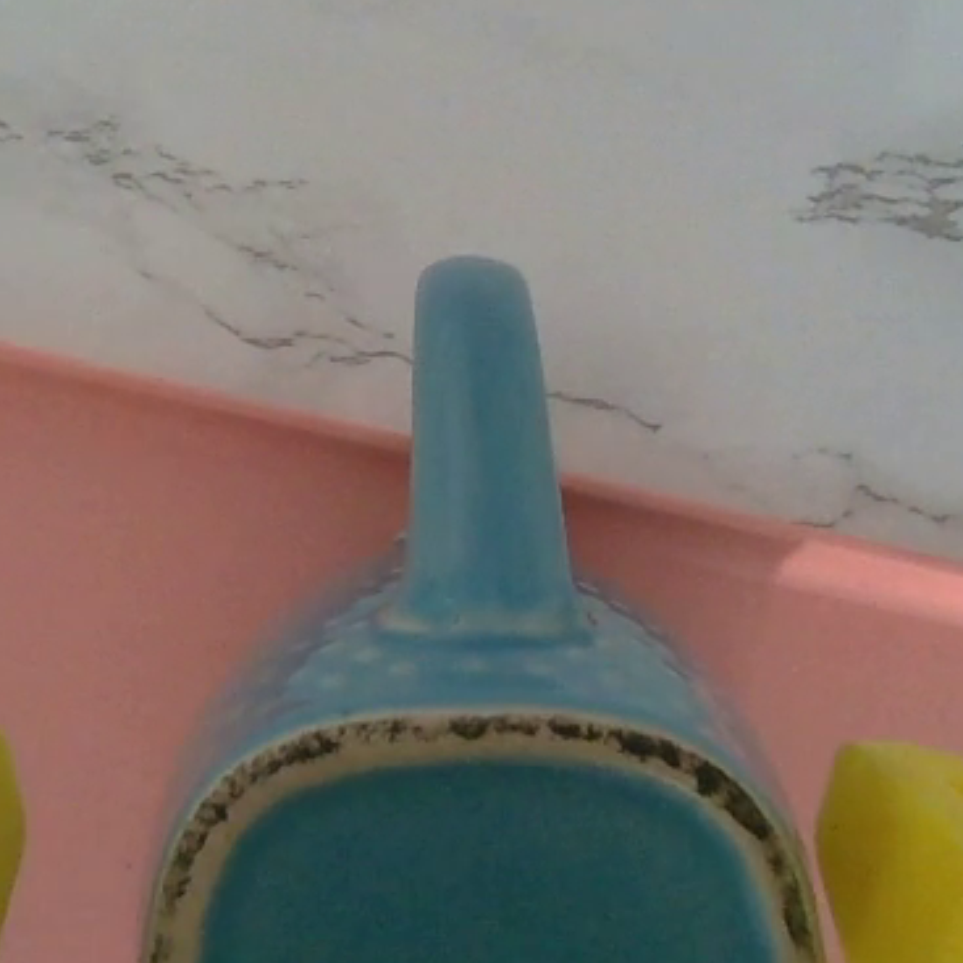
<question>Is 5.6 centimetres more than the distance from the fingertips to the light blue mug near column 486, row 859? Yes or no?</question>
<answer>Yes</answer>
